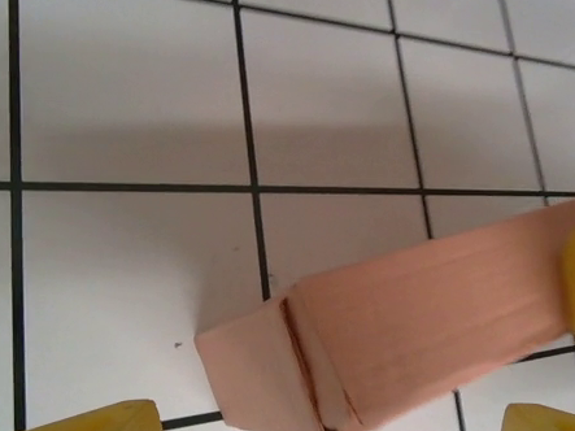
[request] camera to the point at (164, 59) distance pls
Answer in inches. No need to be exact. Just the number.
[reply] 10
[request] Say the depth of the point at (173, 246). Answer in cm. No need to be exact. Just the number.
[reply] 23
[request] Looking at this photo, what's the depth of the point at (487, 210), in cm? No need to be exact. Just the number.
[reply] 30
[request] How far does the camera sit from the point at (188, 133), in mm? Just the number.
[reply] 244
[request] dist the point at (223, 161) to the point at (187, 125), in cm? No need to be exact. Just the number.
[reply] 2
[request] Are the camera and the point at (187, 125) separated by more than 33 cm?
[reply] Nope
